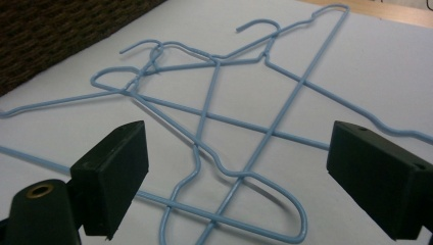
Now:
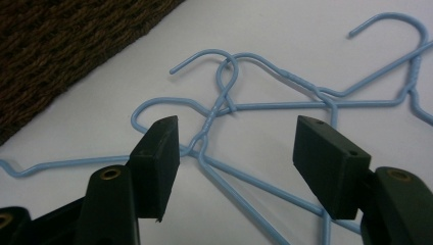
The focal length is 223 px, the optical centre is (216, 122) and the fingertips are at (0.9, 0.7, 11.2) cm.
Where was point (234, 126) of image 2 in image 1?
[158, 79]
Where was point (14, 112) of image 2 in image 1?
[6, 77]
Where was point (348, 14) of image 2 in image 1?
[238, 21]
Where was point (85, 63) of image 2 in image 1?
[61, 50]
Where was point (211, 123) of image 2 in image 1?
[141, 75]
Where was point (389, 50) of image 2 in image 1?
[258, 36]
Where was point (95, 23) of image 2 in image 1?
[71, 24]
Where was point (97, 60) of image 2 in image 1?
[70, 50]
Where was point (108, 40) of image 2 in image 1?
[79, 36]
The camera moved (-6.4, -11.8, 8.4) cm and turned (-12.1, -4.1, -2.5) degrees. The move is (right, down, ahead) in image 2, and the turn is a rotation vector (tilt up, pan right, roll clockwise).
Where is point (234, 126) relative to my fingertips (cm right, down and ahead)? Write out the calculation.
Same point in image 1: (158, 79)
Lens distortion: small
Corrected for the turn = (158, 79) rotated by (12.1, 4.1, 2.5) degrees = (175, 26)
Shift in y = 26 − 126 = -100 px
Pixels from centre = 26 − 122 = -96 px
Depth = (focal length × move down − pixels from centre × move ahead) / shift = (223 × (-11.8) − (-96) × 8.4) / (-100) = (-2631.4 − (-806.4)) / (-100) = -1825 / (-100) = 18.2 cm
Right of the camera = (x − centre x) × depth / focal length = (234 − 216) × 18.2 / 223 = 1.5 cm
Down from the camera = (y − centre y) × depth / focal length = (126 − 122) × 18.2 / 223 = 0.3 cm
Offset = (right, down, depth) − fingertips = (1.5, 0.3, 18.2) − (0.9, 0.7, 11.2) = (0.6, -0.4, 7.0) cm
Between the fingers? no
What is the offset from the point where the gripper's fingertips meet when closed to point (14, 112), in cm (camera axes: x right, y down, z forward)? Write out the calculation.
Same point in image 1: (6, 77)
Lens distortion: small
Corrected for the turn = (6, 77) rotated by (12.1, 4.1, 2.5) degrees = (24, 21)
Shift in y = 21 − 112 = -91 px
Pixels from centre = 21 − 122 = -101 px
Depth = (focal length × move down − pixels from centre × move ahead) / shift = (223 × (-11.8) − (-101) × 8.4) / (-91) = (-2631.4 − (-848.4)) / (-91) = -1783 / (-91) = 19.6 cm
Right of the camera ≈ -17.9 cm
Down from the camera ≈ -0.8 cm
Offset = (right, down, depth) − fingertips = (-17.9, -0.8, 19.6) − (0.9, 0.7, 11.2) = (-18.8, -1.5, 8.4) cm
Between the fingers? no
